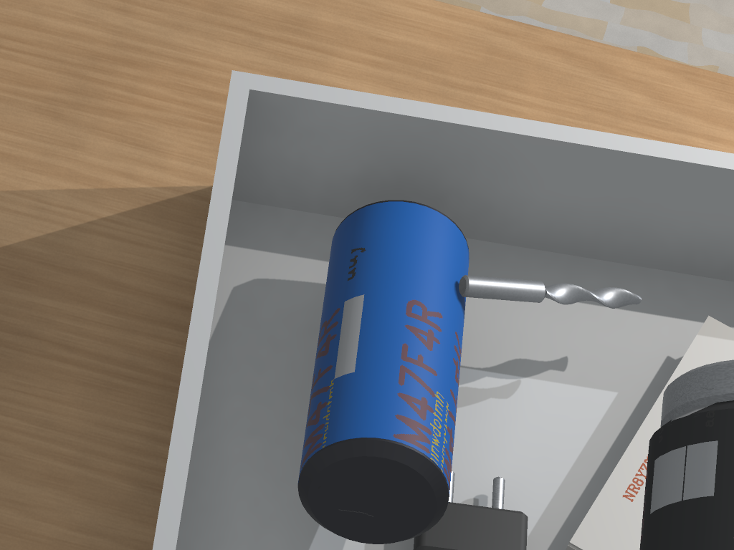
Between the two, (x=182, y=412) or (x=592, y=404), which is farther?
(x=592, y=404)

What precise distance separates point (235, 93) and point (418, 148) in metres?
0.07

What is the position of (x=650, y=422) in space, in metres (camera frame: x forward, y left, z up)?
(1.010, -0.106, -0.056)

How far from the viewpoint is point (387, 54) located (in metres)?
1.12

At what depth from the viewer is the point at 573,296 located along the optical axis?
1014mm

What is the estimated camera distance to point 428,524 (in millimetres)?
943

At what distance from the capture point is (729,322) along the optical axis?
106.7 cm

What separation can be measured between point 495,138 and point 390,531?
16.4 centimetres

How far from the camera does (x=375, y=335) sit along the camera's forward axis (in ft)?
3.15

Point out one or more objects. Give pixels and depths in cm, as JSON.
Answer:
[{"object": "can", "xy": [386, 374], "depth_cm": 94.5}]

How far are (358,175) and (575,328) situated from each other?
0.10 meters

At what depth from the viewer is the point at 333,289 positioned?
3.264 ft

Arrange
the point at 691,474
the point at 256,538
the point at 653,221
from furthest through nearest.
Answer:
the point at 653,221
the point at 256,538
the point at 691,474

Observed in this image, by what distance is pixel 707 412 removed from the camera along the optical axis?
0.88m

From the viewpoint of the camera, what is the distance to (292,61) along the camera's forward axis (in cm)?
111.3

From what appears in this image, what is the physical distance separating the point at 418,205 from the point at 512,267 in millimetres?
70

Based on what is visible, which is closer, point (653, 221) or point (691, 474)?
point (691, 474)

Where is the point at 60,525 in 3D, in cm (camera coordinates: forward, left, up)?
(98.0, 11.2, -9.1)
